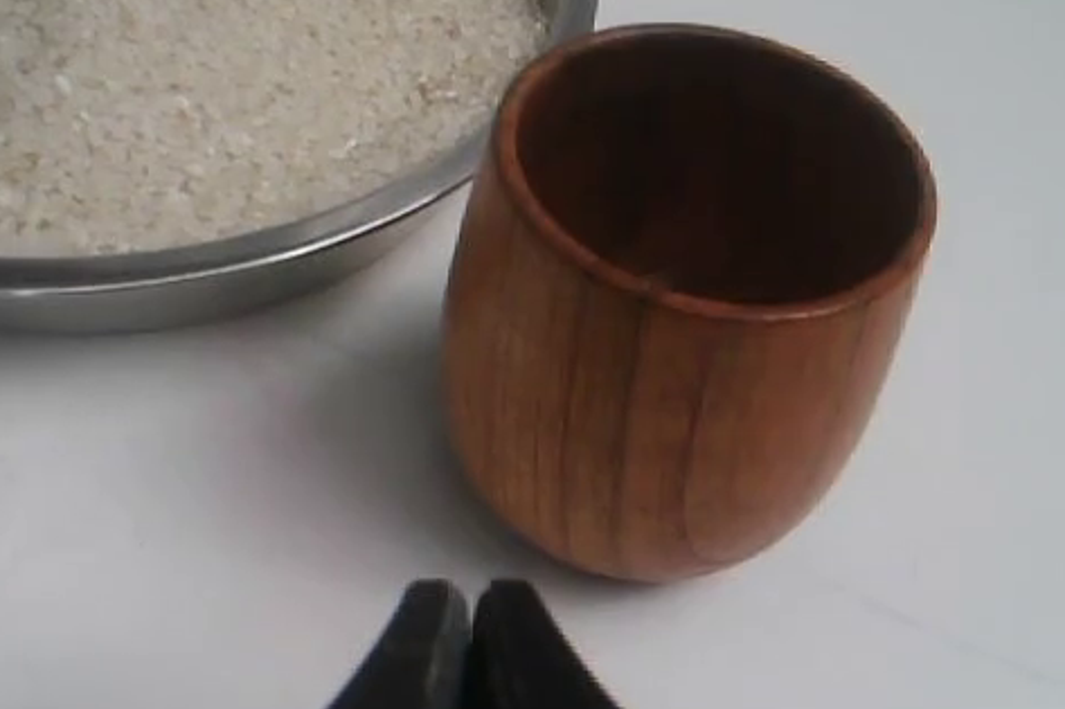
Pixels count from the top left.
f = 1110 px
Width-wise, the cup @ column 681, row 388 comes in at 0.068 m.
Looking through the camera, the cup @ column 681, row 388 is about 0.155 m away.
